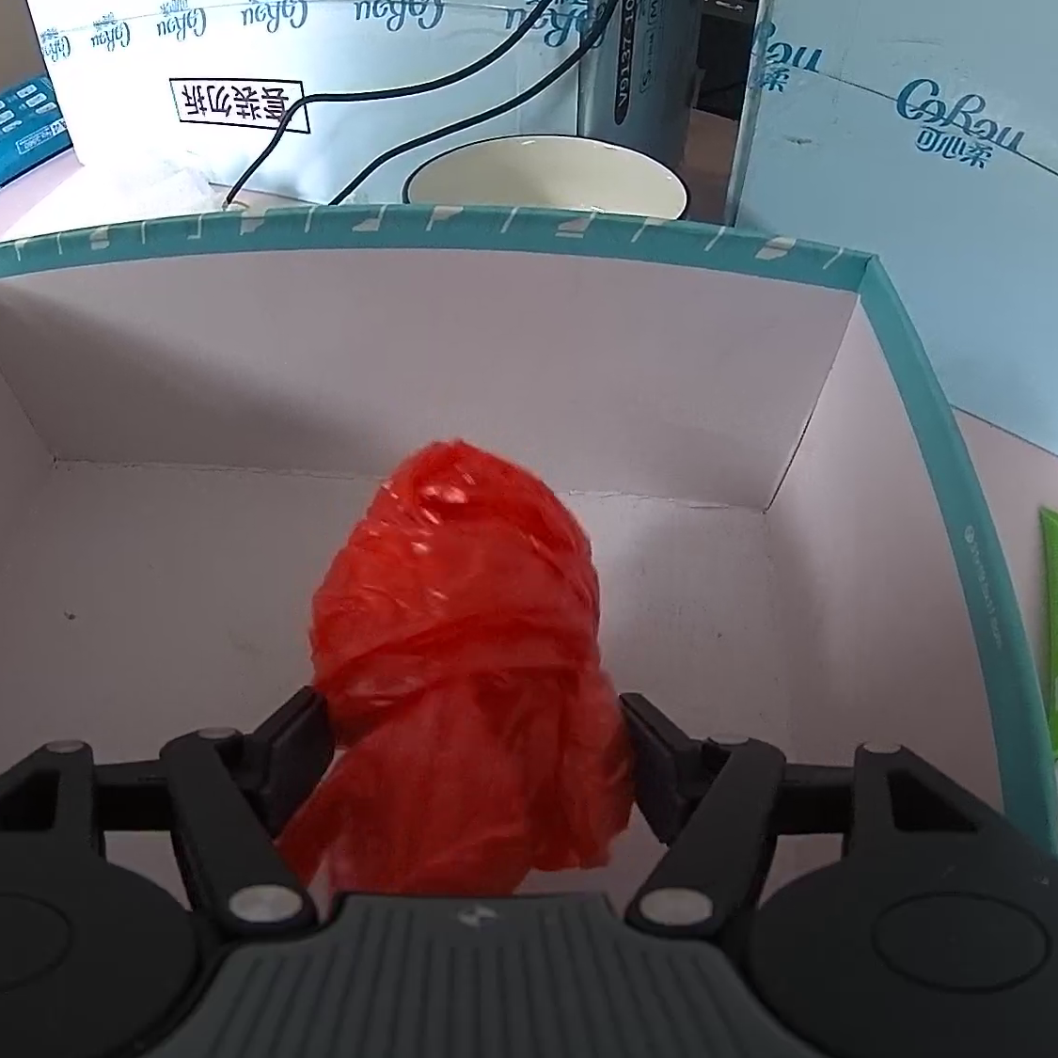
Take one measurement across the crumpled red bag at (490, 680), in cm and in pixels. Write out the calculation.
Physical span ≈ 5.1 cm
Edges: (311, 653), (616, 699)
Apparent span = √((616 − 311)² + (699 − 653)²) = 308 px
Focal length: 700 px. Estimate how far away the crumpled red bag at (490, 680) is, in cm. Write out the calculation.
Depth = focal length × physical span / apparent span = 700 × 5.1 / 308 = 11.6 cm
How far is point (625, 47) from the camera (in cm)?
25.4
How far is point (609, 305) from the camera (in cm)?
18.1
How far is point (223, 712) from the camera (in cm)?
20.9
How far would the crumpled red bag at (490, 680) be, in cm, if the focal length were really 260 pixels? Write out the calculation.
Depth = focal length × physical span / apparent span = 260 × 5.1 / 308 = 4.3 cm
